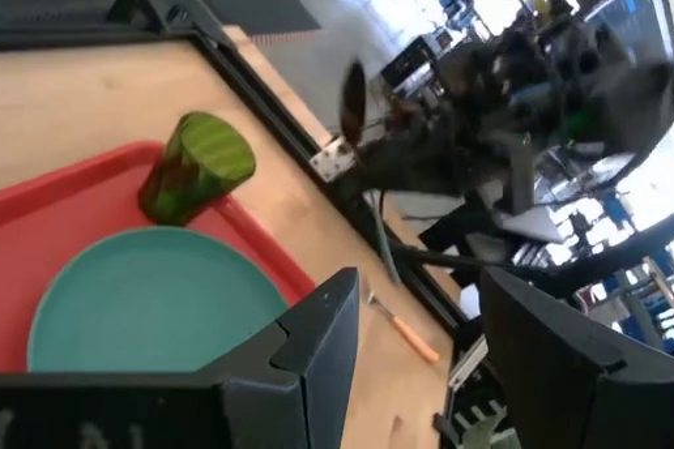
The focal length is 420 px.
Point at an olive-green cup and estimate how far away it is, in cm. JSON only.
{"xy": [197, 169], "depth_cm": 39.8}
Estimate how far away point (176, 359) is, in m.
0.382
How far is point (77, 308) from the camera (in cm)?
34.1
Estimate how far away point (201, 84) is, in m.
0.647
